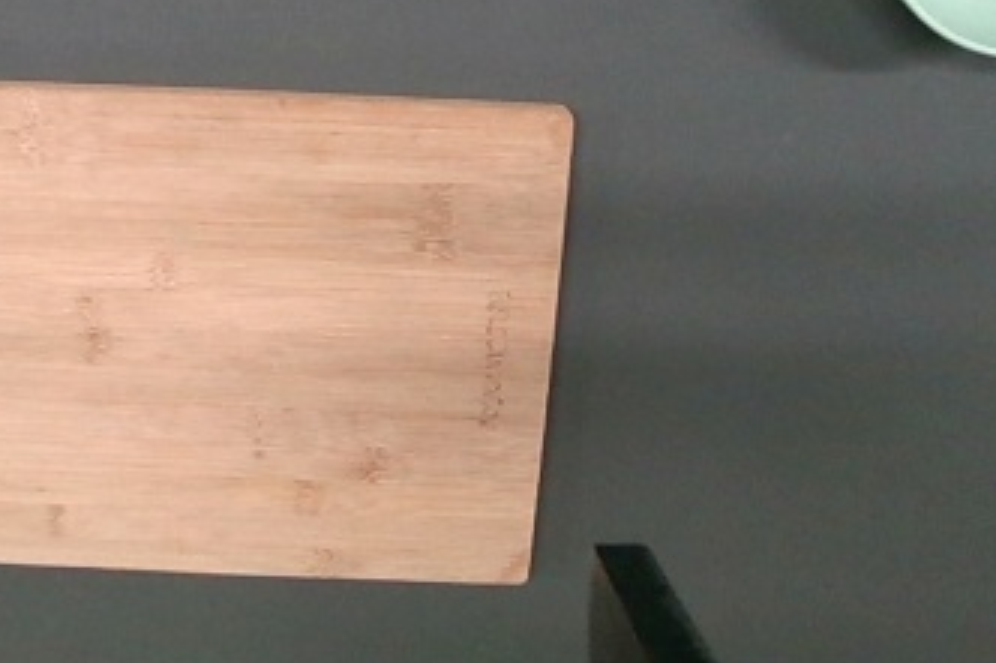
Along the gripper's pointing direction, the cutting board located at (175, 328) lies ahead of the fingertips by 15 inches.
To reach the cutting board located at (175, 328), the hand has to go left.
